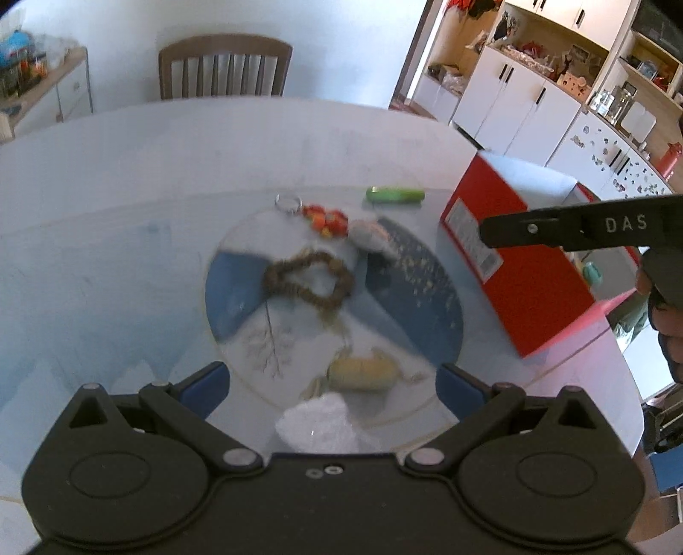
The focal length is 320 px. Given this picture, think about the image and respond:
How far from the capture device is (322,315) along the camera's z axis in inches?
9.82

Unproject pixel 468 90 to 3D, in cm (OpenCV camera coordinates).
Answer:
(100.4, -154.8, 190.4)

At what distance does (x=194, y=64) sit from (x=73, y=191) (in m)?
0.759

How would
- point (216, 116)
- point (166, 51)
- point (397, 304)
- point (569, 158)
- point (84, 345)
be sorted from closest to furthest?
point (84, 345) < point (397, 304) < point (216, 116) < point (166, 51) < point (569, 158)

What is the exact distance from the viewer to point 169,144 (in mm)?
337

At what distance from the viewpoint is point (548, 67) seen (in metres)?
1.345

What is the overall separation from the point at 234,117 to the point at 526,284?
0.438 m

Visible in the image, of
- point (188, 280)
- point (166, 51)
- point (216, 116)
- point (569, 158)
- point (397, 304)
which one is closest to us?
point (188, 280)

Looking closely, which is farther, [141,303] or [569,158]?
[569,158]

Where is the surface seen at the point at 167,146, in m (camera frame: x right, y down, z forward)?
(-0.214, -0.189, 0.333)

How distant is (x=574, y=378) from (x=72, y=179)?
0.637m

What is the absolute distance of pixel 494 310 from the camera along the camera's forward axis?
0.302m

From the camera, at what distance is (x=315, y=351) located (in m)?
0.231

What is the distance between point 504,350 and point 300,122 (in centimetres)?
41.1

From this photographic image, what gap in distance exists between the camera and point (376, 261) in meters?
0.296

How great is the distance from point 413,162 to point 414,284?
23.8cm

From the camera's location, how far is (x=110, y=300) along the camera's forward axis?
208 millimetres

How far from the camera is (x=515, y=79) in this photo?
1.513 meters

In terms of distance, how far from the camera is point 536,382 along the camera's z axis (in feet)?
0.866

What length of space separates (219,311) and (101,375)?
104 mm

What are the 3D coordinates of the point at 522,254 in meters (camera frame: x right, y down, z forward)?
(0.174, -0.038, 0.259)

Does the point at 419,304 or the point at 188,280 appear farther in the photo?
the point at 419,304

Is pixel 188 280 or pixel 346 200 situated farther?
pixel 346 200
